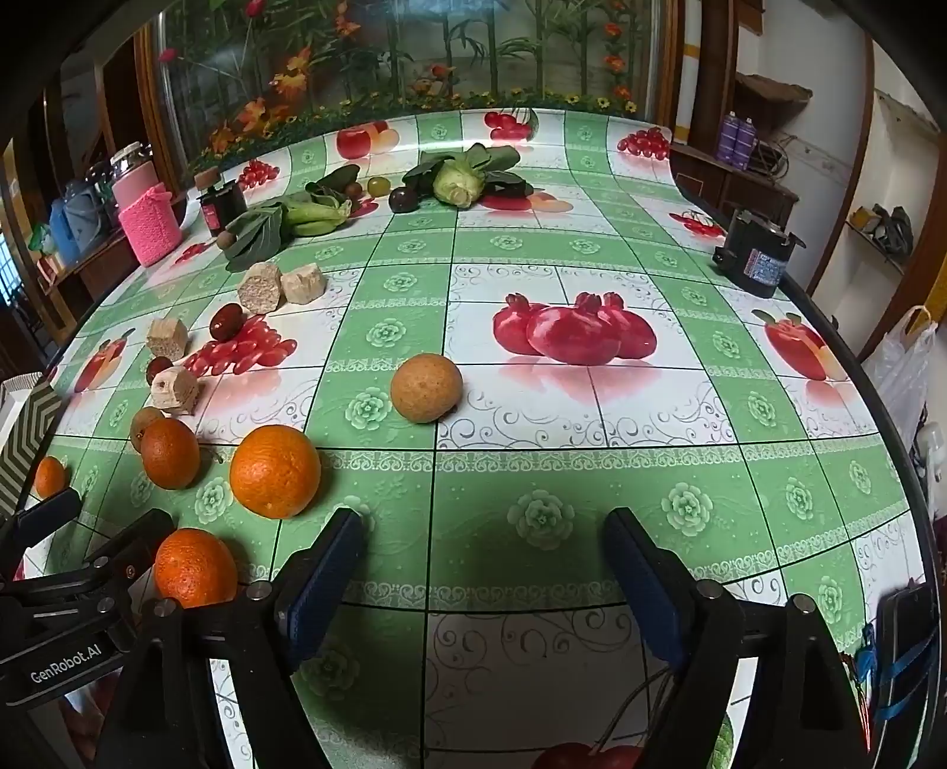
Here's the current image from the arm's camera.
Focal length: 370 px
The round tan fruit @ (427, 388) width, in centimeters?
I'd put it at 2.8 centimeters.
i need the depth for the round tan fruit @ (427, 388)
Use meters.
I'd estimate 0.130 meters.
